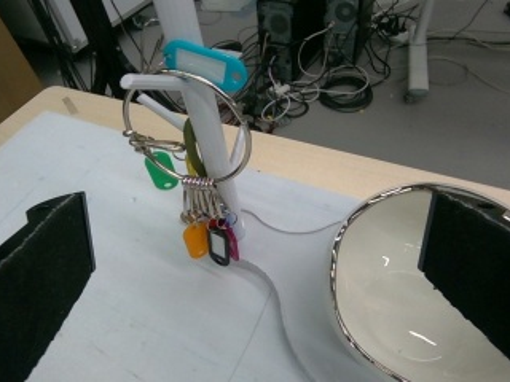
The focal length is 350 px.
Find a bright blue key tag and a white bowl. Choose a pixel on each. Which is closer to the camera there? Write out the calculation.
Bright blue key tag: at (193, 59), depth: about 18.5 cm
White bowl: at (408, 335), depth: about 24.9 cm
Comparison: 18.5 < 24.9
Closer to the camera: bright blue key tag
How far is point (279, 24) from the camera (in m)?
1.406
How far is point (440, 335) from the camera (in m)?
0.241
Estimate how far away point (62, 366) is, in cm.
29.7
